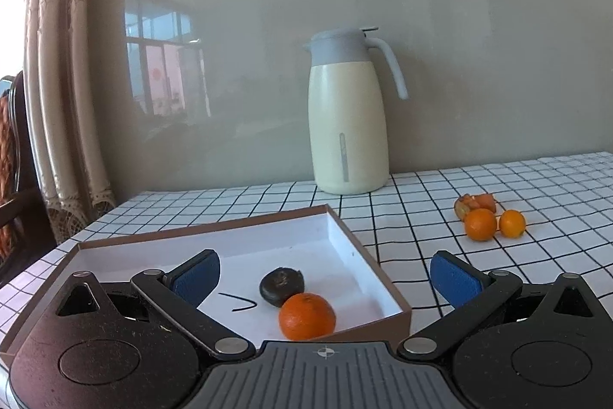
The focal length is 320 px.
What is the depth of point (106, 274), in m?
0.32
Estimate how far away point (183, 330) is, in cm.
6.5
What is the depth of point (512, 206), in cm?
41.6
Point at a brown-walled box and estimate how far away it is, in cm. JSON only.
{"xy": [313, 242], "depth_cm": 38.5}
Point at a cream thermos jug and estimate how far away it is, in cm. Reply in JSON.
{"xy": [349, 145], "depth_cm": 51.2}
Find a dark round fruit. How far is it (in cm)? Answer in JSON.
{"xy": [282, 283], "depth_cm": 27.1}
